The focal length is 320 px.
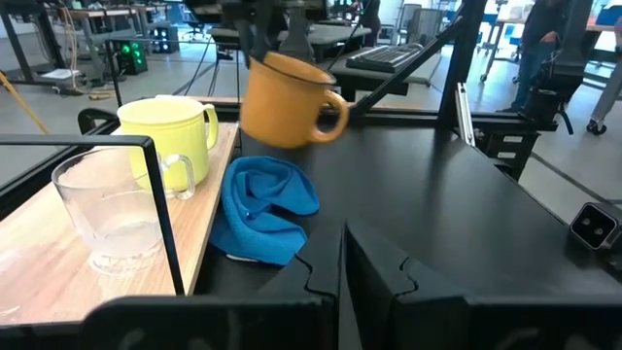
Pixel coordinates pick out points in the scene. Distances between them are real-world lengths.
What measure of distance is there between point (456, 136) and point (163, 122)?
0.591 metres

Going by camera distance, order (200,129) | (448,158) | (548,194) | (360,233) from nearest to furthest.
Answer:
(360,233)
(200,129)
(448,158)
(548,194)

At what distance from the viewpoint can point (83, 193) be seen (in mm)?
210

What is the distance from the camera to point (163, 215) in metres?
0.179

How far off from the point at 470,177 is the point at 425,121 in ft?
0.860

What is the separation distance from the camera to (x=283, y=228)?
0.366 m

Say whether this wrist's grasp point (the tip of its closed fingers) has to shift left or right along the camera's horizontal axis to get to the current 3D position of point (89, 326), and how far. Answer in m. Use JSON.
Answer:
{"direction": "left", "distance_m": 0.036}

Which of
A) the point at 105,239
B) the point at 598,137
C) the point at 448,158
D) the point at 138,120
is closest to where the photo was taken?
the point at 105,239

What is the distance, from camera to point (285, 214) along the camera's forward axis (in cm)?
40.7

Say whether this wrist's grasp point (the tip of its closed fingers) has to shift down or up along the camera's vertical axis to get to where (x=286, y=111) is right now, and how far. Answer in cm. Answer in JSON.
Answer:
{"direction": "up", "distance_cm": 9.8}

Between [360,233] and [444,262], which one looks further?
[444,262]

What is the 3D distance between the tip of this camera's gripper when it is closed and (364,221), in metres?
0.301

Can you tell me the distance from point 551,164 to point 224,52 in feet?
8.774

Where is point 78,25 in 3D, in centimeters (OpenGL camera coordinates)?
(-256.8, 165.9, -339.6)

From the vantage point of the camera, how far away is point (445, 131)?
2.300ft

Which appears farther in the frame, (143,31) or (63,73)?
(143,31)

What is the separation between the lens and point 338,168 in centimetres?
52.7

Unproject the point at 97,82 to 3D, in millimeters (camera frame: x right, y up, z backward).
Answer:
(-2453, 1087, -3539)

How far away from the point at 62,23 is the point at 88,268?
4.297 metres

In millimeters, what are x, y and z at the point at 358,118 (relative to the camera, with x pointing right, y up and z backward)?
(105, 140, -741)

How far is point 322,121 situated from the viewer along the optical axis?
0.717 metres

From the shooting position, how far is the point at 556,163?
2557 millimetres

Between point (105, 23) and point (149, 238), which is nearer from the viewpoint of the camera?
point (149, 238)

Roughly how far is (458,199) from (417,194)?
5.9 centimetres

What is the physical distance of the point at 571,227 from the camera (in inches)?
15.62

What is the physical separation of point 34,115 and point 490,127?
12.368 feet

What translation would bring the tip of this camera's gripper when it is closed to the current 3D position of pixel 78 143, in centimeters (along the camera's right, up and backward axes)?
(-12.7, 3.6, -4.5)
